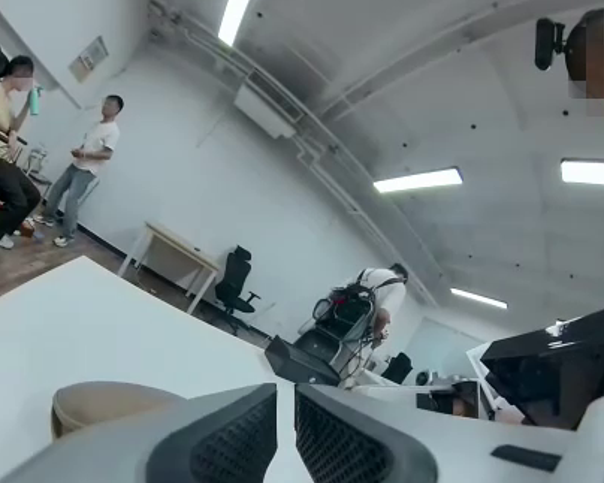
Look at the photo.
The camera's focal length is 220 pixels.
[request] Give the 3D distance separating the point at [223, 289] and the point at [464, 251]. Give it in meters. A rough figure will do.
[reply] The 3D distance between the point at [223, 289] and the point at [464, 251] comes to 4.8 m.
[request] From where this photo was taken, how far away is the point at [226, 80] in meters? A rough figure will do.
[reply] The distance between the lens and the point at [226, 80] is 3.2 m.
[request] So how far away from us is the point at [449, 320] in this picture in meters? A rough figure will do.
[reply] The z-distance from the camera to the point at [449, 320] is 4.9 m.
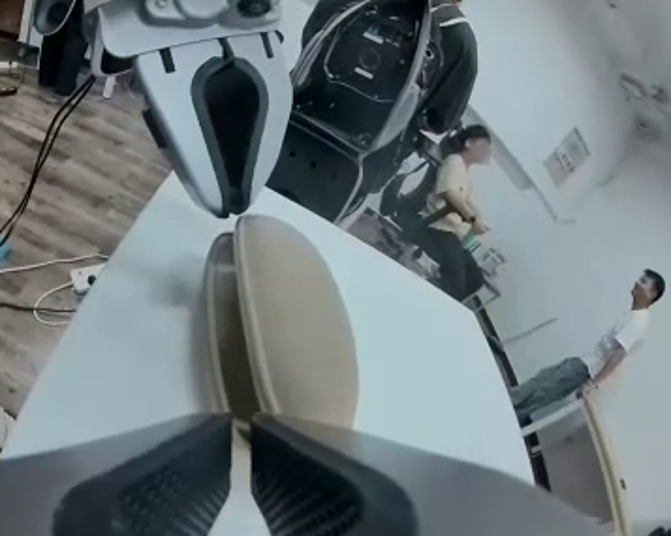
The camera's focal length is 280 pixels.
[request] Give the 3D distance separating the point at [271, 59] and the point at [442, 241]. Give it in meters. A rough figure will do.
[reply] The 3D distance between the point at [271, 59] and the point at [442, 241] comes to 2.0 m.
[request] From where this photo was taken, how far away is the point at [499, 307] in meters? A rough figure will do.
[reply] The distance between the lens and the point at [499, 307] is 3.5 m.
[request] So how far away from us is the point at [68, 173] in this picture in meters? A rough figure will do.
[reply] The z-distance from the camera to the point at [68, 173] is 0.9 m.
